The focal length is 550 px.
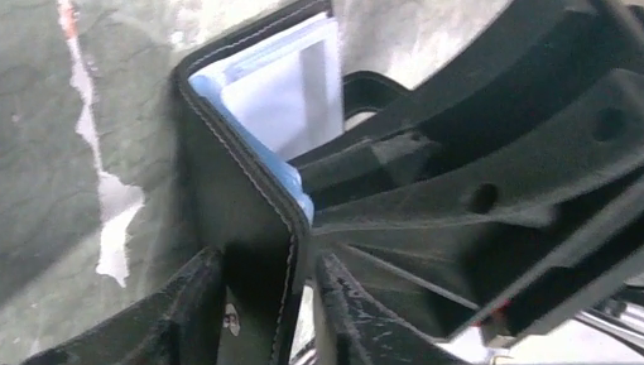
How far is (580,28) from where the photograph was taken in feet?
0.490

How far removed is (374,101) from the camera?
0.242m

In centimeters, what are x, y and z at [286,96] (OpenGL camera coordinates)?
(-1.3, 3.1, -19.9)

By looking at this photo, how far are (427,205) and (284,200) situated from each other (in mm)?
39

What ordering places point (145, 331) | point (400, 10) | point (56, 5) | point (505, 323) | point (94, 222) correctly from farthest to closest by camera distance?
point (400, 10) → point (505, 323) → point (94, 222) → point (56, 5) → point (145, 331)

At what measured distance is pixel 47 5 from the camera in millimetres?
124

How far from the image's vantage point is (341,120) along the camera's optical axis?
228 millimetres

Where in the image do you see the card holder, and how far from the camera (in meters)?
(243,183), 0.145 meters

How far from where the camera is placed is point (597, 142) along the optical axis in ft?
0.411

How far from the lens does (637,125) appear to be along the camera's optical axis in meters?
0.119

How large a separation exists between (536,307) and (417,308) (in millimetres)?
36

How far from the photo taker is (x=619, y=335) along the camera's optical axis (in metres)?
0.756

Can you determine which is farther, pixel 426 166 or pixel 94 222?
pixel 426 166

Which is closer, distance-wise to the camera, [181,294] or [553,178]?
[181,294]

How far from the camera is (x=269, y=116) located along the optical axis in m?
0.196

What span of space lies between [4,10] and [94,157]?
44 mm

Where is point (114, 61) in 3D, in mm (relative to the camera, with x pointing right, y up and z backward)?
(-56, 33, -144)
